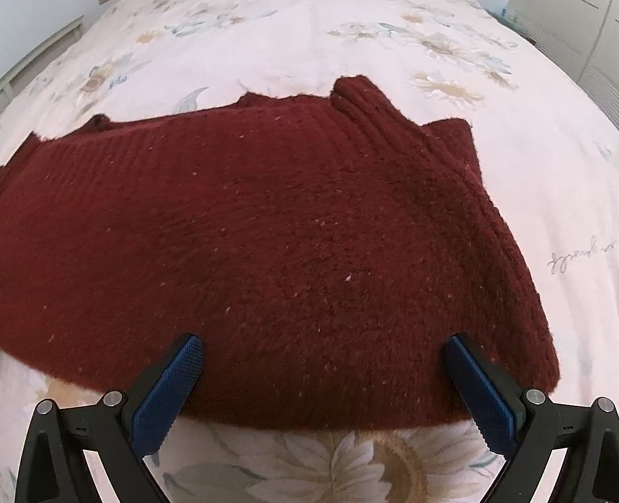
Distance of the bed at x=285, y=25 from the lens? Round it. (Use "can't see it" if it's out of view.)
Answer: roughly 36 cm
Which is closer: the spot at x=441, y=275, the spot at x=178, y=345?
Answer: the spot at x=178, y=345
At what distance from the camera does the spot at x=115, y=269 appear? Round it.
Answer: roughly 13 cm
